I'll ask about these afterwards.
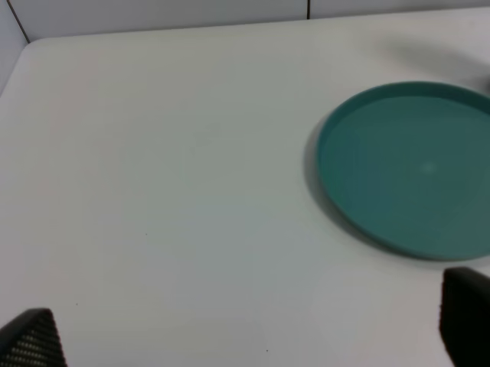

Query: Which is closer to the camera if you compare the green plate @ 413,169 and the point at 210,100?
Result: The green plate @ 413,169.
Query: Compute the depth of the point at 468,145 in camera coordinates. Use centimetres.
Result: 50 cm.
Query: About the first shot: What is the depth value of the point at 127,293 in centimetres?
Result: 42 cm.
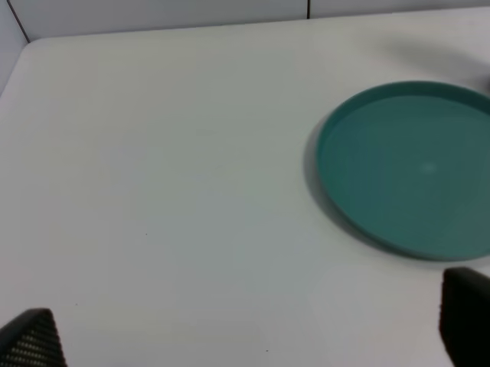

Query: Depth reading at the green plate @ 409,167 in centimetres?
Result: 49 cm.
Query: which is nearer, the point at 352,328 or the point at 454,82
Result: The point at 352,328.
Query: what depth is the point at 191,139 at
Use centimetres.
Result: 54 cm.
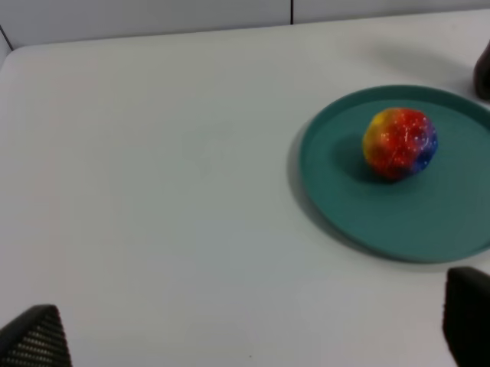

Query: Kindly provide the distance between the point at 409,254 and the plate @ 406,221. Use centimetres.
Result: 4 cm.
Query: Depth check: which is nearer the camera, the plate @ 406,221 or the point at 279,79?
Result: The plate @ 406,221.
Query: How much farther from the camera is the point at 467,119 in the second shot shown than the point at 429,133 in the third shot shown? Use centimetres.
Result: 8 cm.
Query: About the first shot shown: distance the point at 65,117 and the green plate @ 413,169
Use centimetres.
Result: 42 cm.
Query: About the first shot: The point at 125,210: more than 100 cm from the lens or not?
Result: No.
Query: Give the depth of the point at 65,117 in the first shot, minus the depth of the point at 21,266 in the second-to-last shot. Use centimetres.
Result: 14 cm.
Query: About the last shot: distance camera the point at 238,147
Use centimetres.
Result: 54 cm.
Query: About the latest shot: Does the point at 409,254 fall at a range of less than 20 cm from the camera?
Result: No.
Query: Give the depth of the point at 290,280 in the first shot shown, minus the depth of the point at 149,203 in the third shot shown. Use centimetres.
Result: -7 cm.
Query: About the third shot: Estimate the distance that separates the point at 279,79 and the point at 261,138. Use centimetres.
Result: 11 cm.
